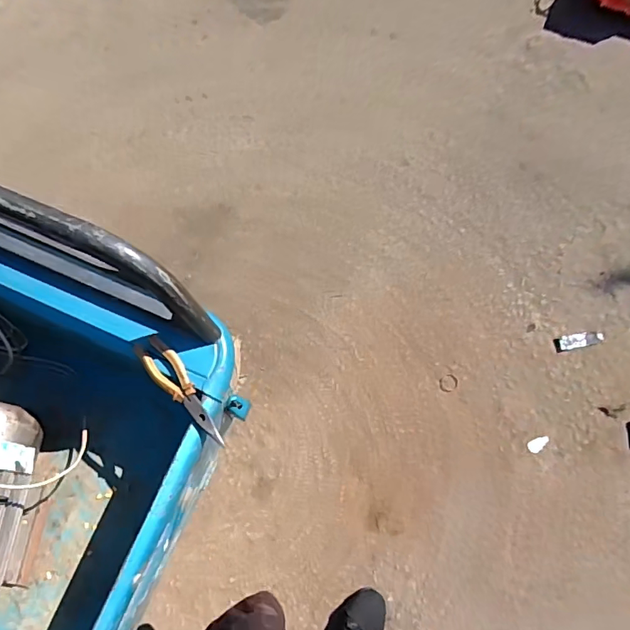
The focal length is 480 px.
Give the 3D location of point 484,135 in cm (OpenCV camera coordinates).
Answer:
(39.0, -41.1, 137.3)

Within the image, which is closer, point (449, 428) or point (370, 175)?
point (449, 428)

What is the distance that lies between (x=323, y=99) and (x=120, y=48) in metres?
0.566

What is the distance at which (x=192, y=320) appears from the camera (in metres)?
0.620

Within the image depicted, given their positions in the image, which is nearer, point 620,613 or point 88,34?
point 620,613

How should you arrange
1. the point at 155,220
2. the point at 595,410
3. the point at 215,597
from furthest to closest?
the point at 155,220, the point at 595,410, the point at 215,597

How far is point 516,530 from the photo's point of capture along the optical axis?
1129 mm

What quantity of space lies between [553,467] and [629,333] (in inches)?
13.39

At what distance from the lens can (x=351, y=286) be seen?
1.309 m

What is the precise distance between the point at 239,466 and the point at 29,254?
0.721m

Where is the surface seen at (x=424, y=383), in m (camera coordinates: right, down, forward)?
(0.256, 0.184, 1.241)

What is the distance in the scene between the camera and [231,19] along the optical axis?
1450 millimetres

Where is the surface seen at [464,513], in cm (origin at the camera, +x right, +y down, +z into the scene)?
(34.4, 48.0, 114.3)

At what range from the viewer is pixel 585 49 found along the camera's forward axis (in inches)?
55.19

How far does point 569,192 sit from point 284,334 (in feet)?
2.430

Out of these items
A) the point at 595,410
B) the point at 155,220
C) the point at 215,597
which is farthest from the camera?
the point at 155,220

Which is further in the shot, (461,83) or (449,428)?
(461,83)

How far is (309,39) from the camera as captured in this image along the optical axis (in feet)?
4.770

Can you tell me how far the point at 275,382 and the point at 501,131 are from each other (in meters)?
0.820

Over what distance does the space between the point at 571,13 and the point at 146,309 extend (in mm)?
1307

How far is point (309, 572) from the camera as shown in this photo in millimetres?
1089

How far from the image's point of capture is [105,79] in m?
1.383

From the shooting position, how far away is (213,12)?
144.9 centimetres
